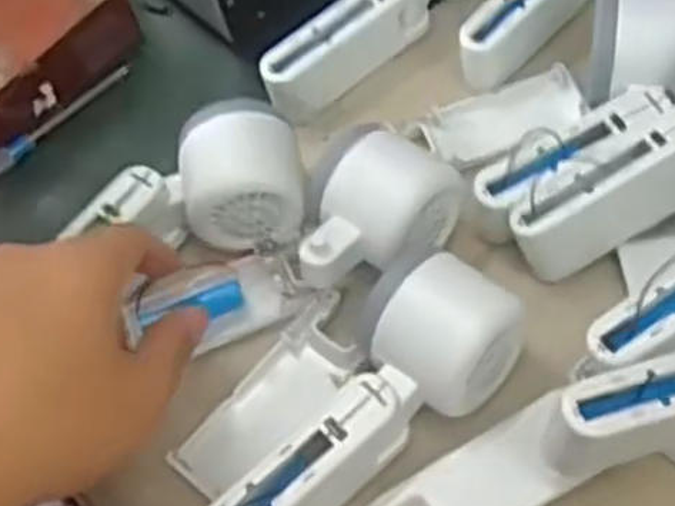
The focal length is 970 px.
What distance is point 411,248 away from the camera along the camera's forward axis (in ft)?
1.45

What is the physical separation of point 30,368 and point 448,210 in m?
0.21

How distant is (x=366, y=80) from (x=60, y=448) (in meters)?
0.28

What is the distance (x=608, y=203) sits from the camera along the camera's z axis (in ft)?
1.40

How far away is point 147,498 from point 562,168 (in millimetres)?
234

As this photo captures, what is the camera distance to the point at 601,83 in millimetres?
474

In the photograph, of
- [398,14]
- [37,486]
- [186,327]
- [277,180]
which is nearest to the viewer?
[37,486]

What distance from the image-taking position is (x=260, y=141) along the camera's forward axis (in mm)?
464

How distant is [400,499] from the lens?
40.0 cm

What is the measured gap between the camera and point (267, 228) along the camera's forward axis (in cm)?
46.9

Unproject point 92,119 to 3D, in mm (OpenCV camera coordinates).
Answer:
(-145, -80, 585)

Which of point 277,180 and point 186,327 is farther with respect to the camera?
point 277,180

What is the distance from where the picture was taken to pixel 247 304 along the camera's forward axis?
46.7cm

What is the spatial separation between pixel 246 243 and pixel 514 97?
167 mm

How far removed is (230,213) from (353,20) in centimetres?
13.1

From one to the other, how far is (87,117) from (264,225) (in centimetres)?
17.2

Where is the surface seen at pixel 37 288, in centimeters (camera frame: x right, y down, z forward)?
(-10.5, 1.2, 34.8)

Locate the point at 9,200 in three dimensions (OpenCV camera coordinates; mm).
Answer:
(-189, -31, 572)

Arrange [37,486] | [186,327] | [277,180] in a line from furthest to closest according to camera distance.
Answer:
1. [277,180]
2. [186,327]
3. [37,486]

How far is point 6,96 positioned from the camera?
1.751 ft

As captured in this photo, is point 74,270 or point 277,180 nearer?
point 74,270

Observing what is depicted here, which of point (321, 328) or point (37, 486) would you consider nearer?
point (37, 486)

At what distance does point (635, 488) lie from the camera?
38.9 cm
